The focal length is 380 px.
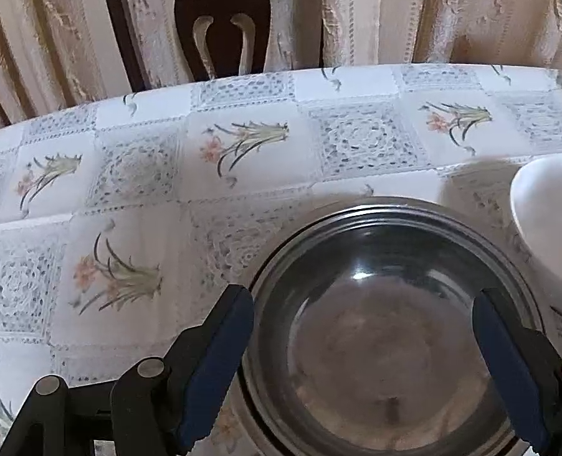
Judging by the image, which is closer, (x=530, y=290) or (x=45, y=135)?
(x=530, y=290)

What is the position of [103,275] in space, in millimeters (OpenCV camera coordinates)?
(-130, 37, 257)

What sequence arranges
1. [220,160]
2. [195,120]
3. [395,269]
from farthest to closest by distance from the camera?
[195,120], [220,160], [395,269]

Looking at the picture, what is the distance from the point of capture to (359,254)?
0.700 feet

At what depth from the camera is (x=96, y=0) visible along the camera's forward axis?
20.39 inches

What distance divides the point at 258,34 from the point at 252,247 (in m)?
0.451

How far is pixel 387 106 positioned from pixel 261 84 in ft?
0.405

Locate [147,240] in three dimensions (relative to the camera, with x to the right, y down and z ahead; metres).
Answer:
(-0.099, 0.011, 0.272)

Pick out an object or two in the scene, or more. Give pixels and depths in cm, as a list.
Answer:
- steel bowl [392,354]: 20.6 cm

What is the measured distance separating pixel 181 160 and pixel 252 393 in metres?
0.214

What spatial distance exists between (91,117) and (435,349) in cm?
36.7

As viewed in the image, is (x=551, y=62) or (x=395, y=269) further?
(x=551, y=62)

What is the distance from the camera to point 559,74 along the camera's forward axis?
0.368 meters

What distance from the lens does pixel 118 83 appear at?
65.5 centimetres

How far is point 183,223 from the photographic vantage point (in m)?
0.279

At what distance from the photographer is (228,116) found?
34.5 cm

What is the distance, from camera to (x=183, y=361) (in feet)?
0.279

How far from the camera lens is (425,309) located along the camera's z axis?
211 millimetres
